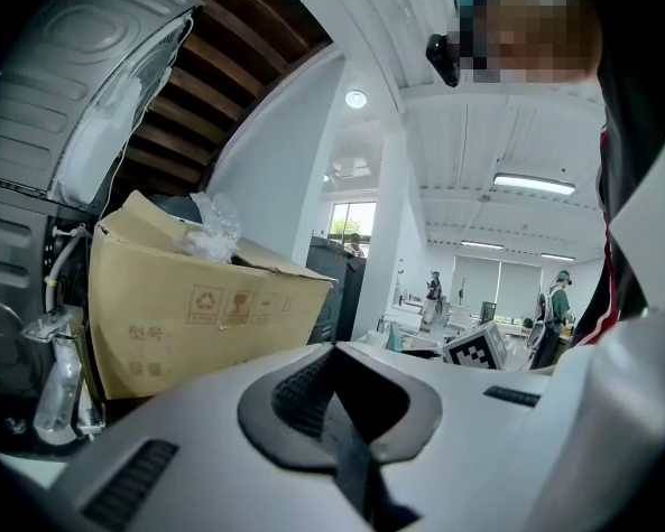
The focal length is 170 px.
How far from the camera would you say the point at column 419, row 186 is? About 2.87 metres
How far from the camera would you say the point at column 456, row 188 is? About 2.52 metres
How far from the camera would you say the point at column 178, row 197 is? About 0.77 metres
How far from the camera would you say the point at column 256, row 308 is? About 0.32 metres
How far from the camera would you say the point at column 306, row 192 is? About 0.72 metres
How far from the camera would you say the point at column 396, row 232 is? About 1.37 metres
